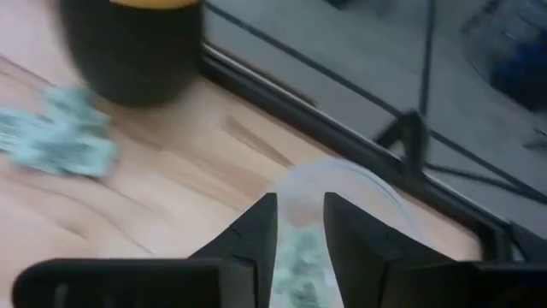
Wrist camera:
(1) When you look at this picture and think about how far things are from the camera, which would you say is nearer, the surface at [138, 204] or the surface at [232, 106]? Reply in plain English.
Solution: Of the surface at [232, 106] and the surface at [138, 204], the one nearer the lens is the surface at [138, 204].
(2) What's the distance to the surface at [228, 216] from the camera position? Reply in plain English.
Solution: By my estimate, the surface at [228, 216] is 8.8 inches from the camera.
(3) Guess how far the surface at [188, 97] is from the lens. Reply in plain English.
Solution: The distance from the camera to the surface at [188, 97] is 10.7 inches.
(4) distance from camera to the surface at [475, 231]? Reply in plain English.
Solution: Seen from the camera, the surface at [475, 231] lies at a depth of 11.8 inches.
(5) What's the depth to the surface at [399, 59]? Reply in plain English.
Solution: Measured from the camera, the surface at [399, 59] is 84.9 inches away.
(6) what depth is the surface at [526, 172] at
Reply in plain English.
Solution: The surface at [526, 172] is at a depth of 76.1 inches.
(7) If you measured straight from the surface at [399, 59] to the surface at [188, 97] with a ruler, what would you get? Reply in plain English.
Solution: Between the surface at [399, 59] and the surface at [188, 97], the distance is 89.2 inches.
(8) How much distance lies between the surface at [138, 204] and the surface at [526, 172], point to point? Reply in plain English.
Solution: A string stretched from the surface at [138, 204] to the surface at [526, 172] would measure 100.3 inches.
